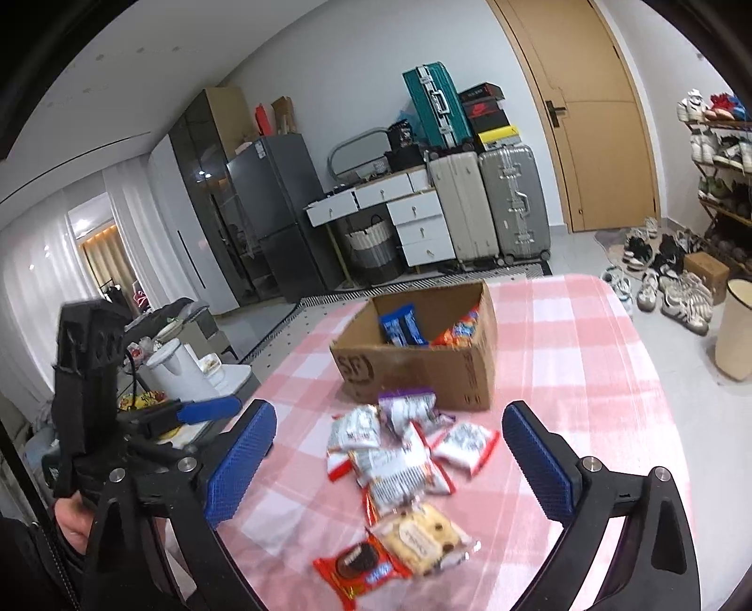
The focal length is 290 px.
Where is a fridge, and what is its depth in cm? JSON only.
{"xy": [278, 211], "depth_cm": 268.1}
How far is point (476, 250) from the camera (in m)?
2.314
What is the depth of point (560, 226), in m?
2.587
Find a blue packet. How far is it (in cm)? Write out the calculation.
Position in the image: (403, 325)
Opposite edges: (385, 337), (417, 325)
Apparent span = √((417 - 385)² + (337 - 325)²) = 34 px
Actual span ≈ 7.2 cm
Distance = focal length · actual span / apparent span = 290 · 7.2 / 34 = 61.4 cm
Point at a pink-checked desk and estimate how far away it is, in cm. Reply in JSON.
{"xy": [587, 376], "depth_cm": 38.5}
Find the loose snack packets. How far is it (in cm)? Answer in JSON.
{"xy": [400, 461], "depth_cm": 31.5}
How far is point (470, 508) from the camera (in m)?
0.289
